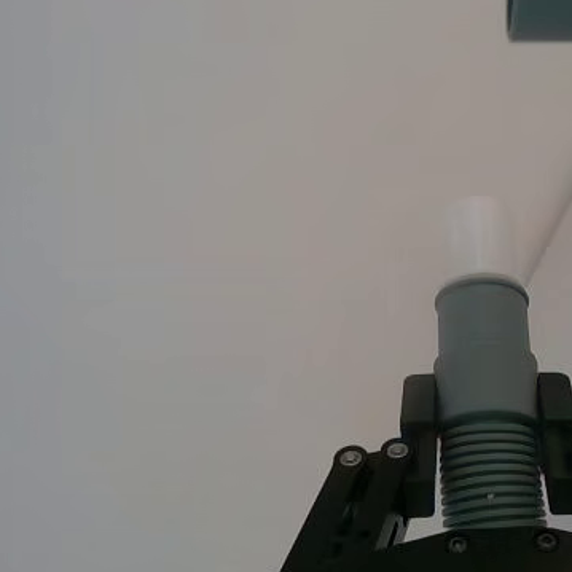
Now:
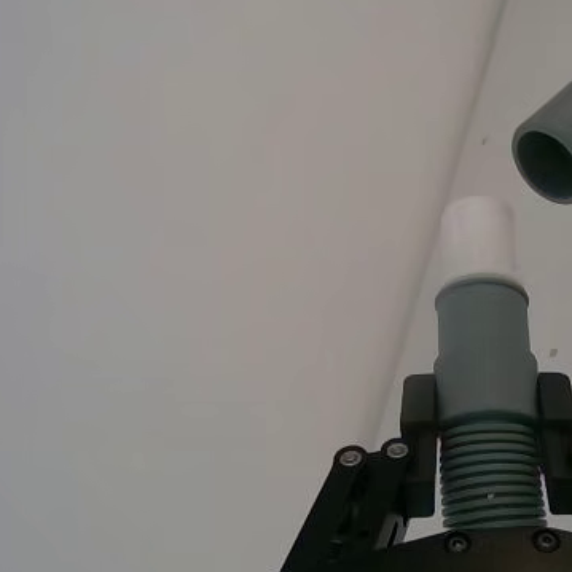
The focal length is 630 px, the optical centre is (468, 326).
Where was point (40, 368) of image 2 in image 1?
[169, 309]
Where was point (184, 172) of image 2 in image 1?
[331, 154]
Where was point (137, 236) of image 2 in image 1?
[278, 205]
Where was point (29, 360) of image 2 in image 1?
[162, 300]
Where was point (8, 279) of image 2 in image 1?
[162, 221]
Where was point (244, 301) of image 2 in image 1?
[359, 287]
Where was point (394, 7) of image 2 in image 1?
hidden
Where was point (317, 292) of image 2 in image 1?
[426, 292]
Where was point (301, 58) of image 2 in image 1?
[457, 68]
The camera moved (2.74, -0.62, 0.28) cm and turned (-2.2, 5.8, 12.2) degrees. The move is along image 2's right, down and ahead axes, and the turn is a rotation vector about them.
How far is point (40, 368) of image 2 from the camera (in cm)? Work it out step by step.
In image 1: (169, 309)
Lens distortion: too large to triangulate
Depth ≈ 35.6 cm
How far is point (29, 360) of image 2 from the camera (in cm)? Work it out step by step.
In image 1: (162, 300)
Lens distortion: too large to triangulate
Depth ≈ 35.2 cm
